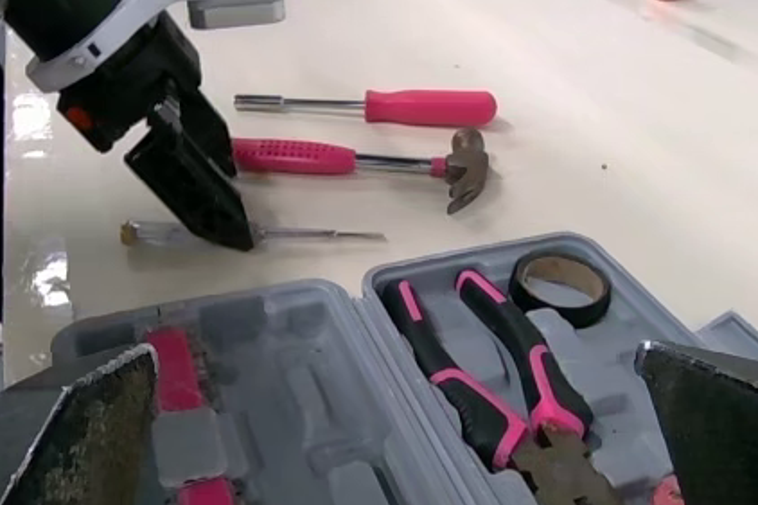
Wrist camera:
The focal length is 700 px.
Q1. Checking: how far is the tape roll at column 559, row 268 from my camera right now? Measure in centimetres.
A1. 31.9 centimetres

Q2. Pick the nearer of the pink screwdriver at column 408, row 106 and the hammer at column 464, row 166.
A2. the hammer

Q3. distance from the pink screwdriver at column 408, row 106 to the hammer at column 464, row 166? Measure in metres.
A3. 0.084 metres

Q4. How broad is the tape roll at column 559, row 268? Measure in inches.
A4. 1.7 inches

